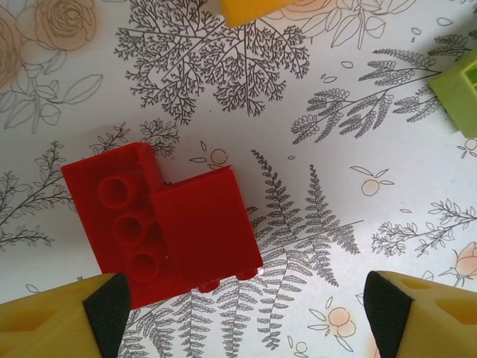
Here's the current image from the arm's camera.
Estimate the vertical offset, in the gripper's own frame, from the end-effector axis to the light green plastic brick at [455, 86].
55 mm up
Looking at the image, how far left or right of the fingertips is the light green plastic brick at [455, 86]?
86 mm right
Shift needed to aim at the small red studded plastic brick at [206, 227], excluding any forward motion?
15 mm left and 10 mm up
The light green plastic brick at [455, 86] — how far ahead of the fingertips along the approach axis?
Roughly 54 mm
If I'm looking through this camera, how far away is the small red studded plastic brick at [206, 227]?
Roughly 106 mm
